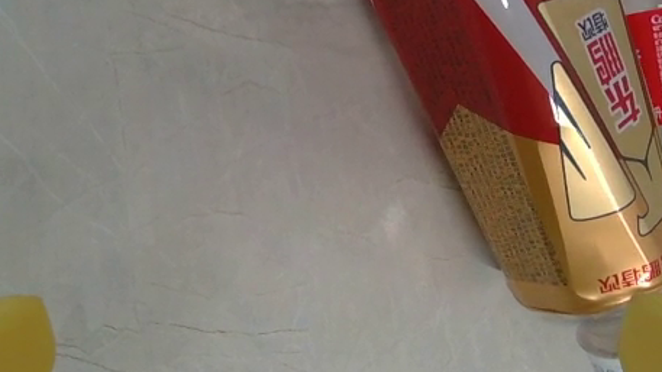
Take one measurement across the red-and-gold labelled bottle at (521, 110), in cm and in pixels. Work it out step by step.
Actual size ≈ 6.7 cm
Edges: (442, 149), (634, 57)
Apparent size = √((634 − 442)² + (149 − 57)²) = 213 px
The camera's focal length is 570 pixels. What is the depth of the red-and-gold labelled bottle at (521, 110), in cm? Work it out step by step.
Depth = focal length × actual size ÷ apparent size = 570 × 6.7 ÷ 213 = 17.9 cm
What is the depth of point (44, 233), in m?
0.147
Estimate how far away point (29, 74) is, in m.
0.150
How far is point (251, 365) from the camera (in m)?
0.170
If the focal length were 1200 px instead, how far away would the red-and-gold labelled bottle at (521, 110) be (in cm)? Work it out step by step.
Depth = focal length × actual size ÷ apparent size = 1200 × 6.7 ÷ 213 = 37.7 cm
